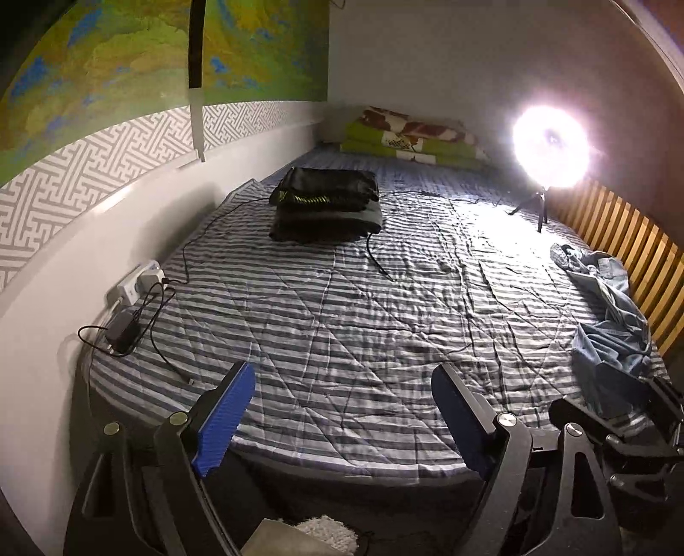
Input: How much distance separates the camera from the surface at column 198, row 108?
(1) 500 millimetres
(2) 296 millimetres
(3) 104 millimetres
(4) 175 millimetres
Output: (1) 500 millimetres
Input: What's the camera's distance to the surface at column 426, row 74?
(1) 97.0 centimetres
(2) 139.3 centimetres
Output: (2) 139.3 centimetres
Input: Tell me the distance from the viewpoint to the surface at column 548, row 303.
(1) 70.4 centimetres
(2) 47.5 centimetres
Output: (2) 47.5 centimetres
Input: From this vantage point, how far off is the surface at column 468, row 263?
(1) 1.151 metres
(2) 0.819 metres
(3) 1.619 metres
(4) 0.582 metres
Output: (4) 0.582 metres
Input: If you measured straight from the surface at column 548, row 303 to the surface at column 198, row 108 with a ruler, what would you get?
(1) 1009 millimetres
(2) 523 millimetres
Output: (1) 1009 millimetres
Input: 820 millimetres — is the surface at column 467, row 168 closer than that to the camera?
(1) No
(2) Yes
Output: (1) No
